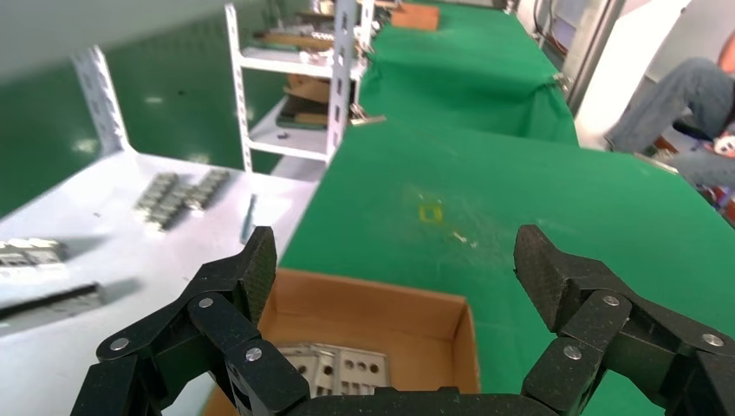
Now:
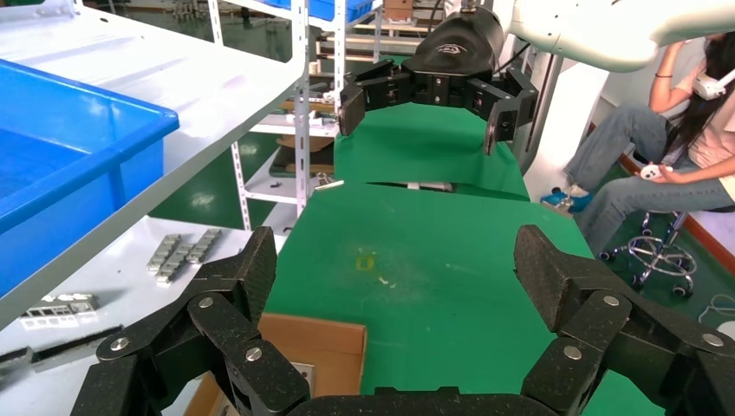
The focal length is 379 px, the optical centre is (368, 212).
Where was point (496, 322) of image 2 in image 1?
hidden
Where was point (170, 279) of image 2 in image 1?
[164, 227]
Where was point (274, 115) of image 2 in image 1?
[286, 53]
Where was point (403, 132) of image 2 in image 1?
[441, 74]
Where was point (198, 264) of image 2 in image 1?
[202, 210]
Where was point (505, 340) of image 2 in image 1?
hidden
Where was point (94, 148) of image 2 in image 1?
out of view
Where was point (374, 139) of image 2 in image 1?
[406, 81]
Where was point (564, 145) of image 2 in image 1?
[609, 106]
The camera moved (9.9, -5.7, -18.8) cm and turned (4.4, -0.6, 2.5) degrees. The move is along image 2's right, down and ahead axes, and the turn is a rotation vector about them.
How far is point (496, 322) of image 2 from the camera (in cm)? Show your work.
Match in image 1: hidden, so can't triangulate
Estimated depth ~ 60.0 cm
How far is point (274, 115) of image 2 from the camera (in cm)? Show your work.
Match in image 1: (286, 53)
Lens distortion: small
With the camera's turn undone = (286, 53) rotated by (-4.4, 0.6, -2.5) degrees = (286, 90)
Parallax in y = 90 - 115 = -25 px
Pixels from centre = 90 - 212 = -122 px
Depth = (focal length * move down - pixels from centre * move ahead) / parallax = (379 * (-5.7) - (-122) * (-18.8)) / (-25) = (-2160.3 - 2293.6) / (-25) = -4453.9 / (-25) = 178.2 cm
